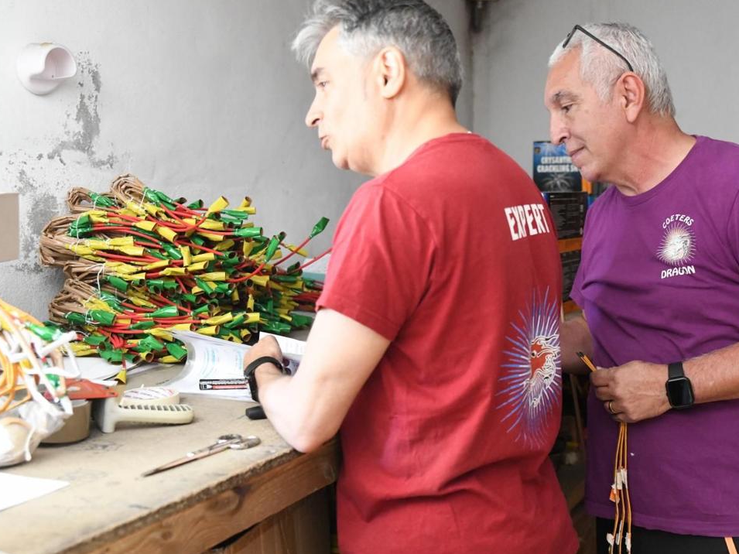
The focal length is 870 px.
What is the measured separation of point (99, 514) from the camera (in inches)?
40.6

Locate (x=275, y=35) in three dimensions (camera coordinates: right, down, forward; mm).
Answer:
(-306, -791, 2877)

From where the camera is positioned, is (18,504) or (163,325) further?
(163,325)

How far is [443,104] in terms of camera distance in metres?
1.28

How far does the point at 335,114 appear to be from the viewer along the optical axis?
1.30 metres

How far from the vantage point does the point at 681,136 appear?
1.70 metres

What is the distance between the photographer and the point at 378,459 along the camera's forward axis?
1.22 meters

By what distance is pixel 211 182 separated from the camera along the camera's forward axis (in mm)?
2614

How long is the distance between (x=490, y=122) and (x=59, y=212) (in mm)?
2570

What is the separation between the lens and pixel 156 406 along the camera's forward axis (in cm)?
140

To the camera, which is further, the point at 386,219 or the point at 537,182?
the point at 537,182

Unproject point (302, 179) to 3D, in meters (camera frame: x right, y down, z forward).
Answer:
(-0.23, -0.34, 3.04)

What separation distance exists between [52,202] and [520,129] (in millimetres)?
2575

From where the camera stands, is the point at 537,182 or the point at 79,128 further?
the point at 537,182

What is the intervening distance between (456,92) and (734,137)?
2826 mm

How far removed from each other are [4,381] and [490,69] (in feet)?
11.5

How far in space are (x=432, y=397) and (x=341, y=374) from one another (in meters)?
0.13

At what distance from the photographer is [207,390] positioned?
5.25ft

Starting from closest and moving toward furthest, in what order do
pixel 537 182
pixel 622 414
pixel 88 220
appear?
1. pixel 622 414
2. pixel 88 220
3. pixel 537 182

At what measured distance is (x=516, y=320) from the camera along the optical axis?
1213 millimetres

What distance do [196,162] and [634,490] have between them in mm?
1529

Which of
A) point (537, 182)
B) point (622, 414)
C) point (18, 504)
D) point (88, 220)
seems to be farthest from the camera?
point (537, 182)

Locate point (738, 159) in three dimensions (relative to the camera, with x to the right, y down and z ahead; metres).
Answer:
(0.68, -0.22, 1.59)
